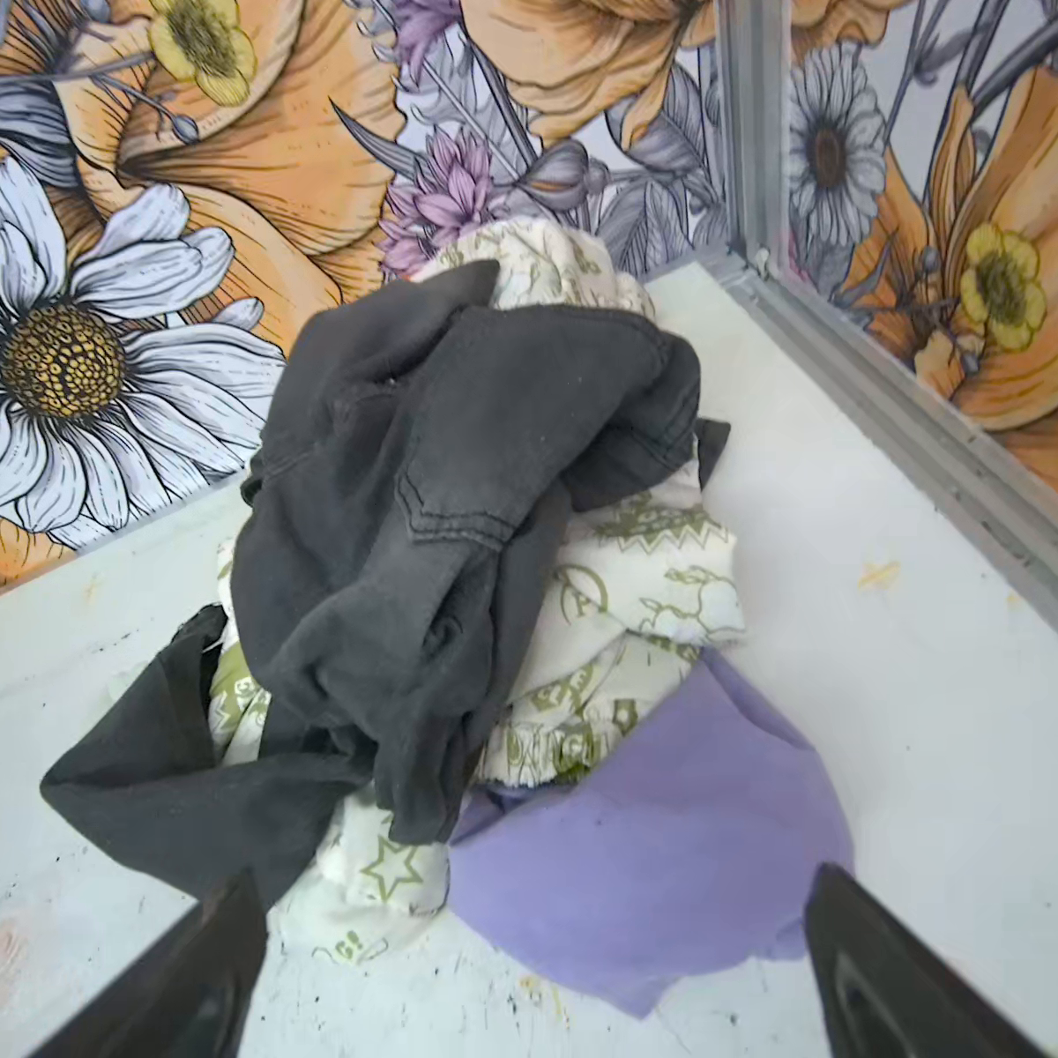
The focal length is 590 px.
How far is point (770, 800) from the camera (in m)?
0.213
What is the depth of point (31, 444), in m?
0.508
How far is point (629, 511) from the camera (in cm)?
30.4
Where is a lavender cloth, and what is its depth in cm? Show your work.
Location: (635, 879)
Edge pixels: (510, 952), (821, 761)
Apparent span = √((821 - 510)² + (952 - 761)²) = 365 px
Actual span ≈ 14.0 cm
Distance = focal length × actual span / apparent span = 590 × 14.0 / 365 = 22.6 cm
